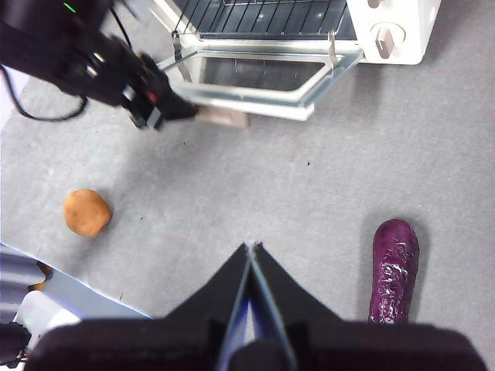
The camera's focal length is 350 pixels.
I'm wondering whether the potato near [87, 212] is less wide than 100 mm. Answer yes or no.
Yes

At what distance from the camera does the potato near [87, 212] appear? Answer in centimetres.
Roughly 53.7 cm

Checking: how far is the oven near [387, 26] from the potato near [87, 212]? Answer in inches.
Roughly 18.8 in

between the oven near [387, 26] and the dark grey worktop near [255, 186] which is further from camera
The dark grey worktop

